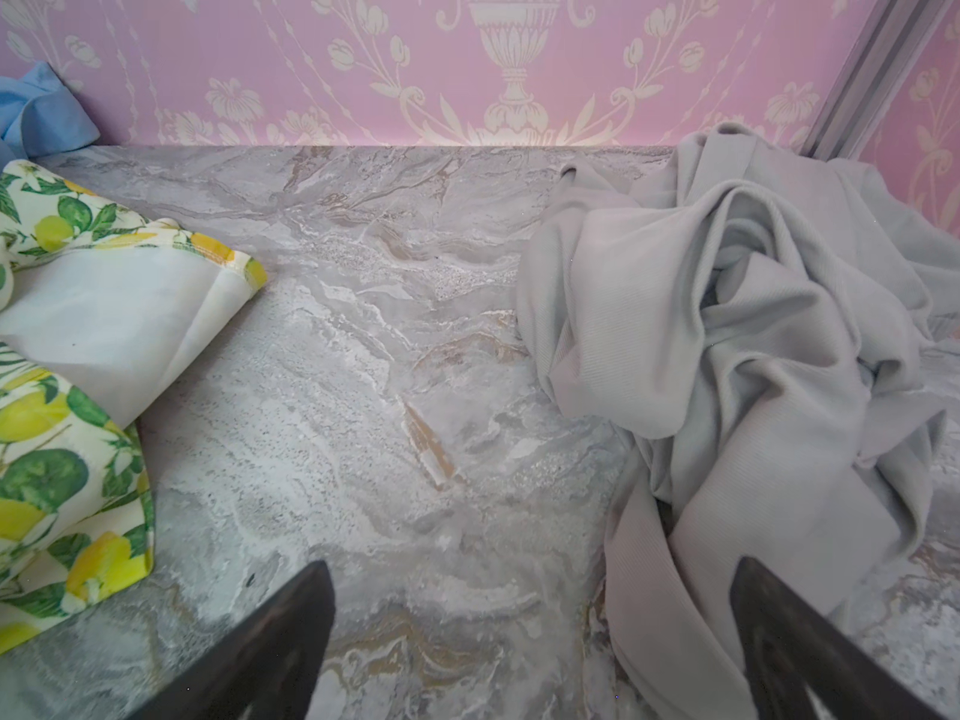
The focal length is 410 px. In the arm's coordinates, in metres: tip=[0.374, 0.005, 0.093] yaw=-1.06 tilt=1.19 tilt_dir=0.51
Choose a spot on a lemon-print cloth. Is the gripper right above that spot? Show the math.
Lemon-print cloth: pixel (51, 508)
Where the gripper would land: (523, 642)
Offset right in the image ≈ -0.165 m
Offset up in the image ≈ 0.033 m
Image right, in the arm's axes = (cos(yaw), sin(yaw)) = (cos(-1.06), sin(-1.06)) = (0.489, -0.872)
Image up, in the arm's axes = (-sin(yaw), cos(yaw)) = (0.872, 0.489)
Move = offset right * image right + offset up * image up = -0.165 * (0.489, -0.872) + 0.033 * (0.872, 0.489) = (-0.052, 0.160) m
Goal = tip + move = (0.374, 0.005) + (-0.052, 0.160) = (0.322, 0.165) m
Distance to move = sqrt((-0.052)^2 + 0.160^2) = 0.168 m
Lined up (within 0.02 m)? 0.168 >= 0.02, so no
